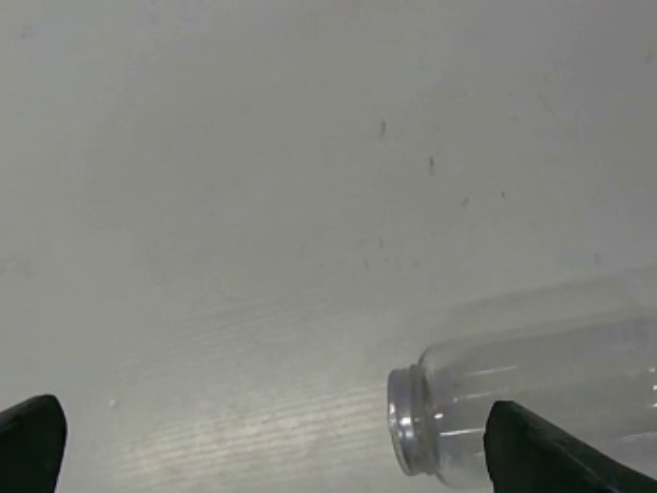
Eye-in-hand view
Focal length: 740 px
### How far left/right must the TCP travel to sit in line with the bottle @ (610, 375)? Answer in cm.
right by 16 cm

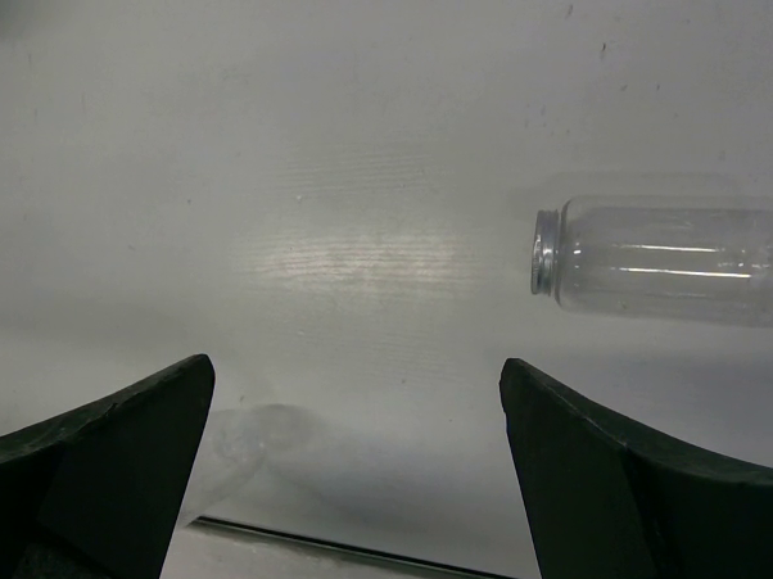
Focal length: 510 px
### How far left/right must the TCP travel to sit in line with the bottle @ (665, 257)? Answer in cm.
right by 19 cm

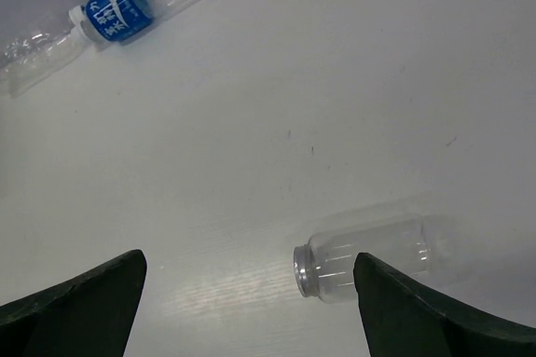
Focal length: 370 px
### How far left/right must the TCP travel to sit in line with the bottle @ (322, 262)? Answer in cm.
right by 7 cm

